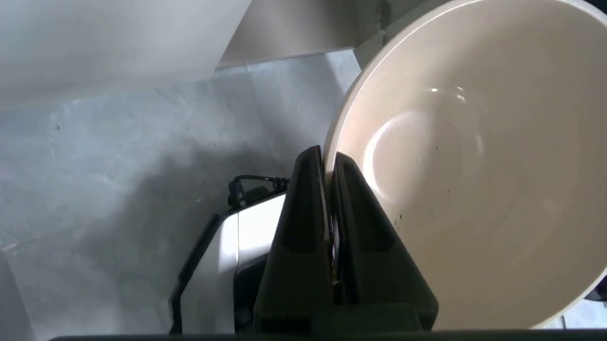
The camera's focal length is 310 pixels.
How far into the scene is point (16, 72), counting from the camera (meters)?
about 0.37 meters
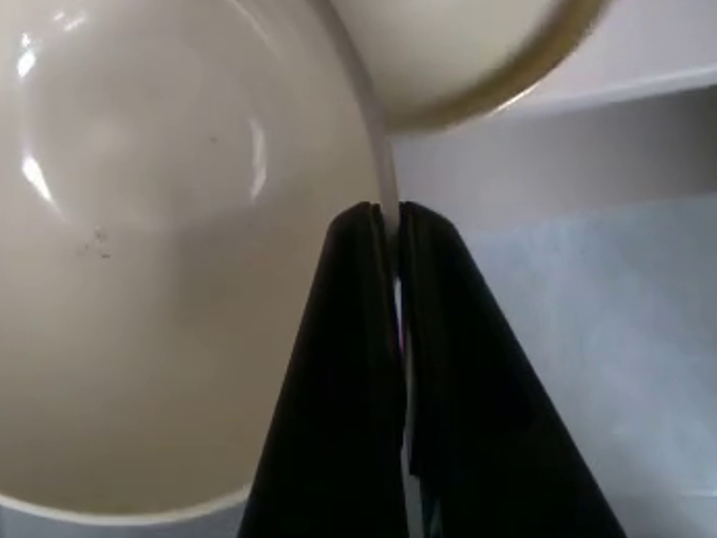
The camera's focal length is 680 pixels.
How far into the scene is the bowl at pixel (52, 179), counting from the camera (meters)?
about 0.19 meters
